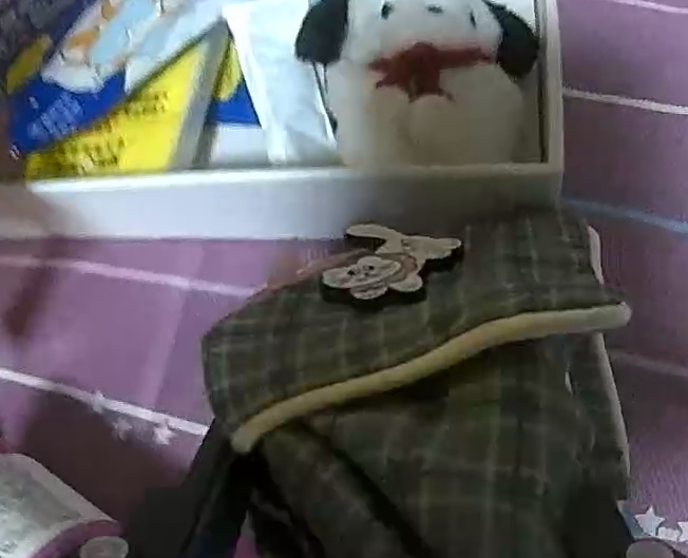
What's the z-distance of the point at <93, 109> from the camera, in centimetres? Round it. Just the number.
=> 20
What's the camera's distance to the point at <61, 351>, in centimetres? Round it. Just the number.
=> 21
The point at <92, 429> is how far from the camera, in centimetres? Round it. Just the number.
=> 19
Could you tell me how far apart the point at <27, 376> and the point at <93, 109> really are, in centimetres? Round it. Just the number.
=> 9
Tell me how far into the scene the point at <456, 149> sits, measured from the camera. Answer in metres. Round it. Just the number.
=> 0.16
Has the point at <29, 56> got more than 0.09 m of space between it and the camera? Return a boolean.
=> True
